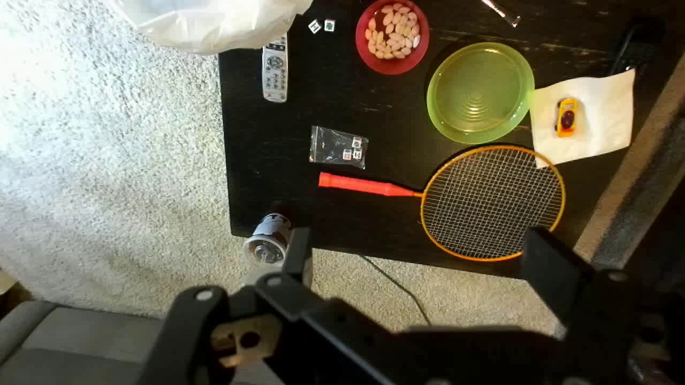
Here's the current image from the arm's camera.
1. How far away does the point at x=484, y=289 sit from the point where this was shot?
Around 1533mm
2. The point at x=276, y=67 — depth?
Around 729mm
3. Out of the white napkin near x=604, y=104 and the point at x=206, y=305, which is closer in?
The point at x=206, y=305
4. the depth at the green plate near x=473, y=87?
Around 726mm
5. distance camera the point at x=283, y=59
Around 720mm
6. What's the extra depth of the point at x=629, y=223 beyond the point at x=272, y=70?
Around 463mm
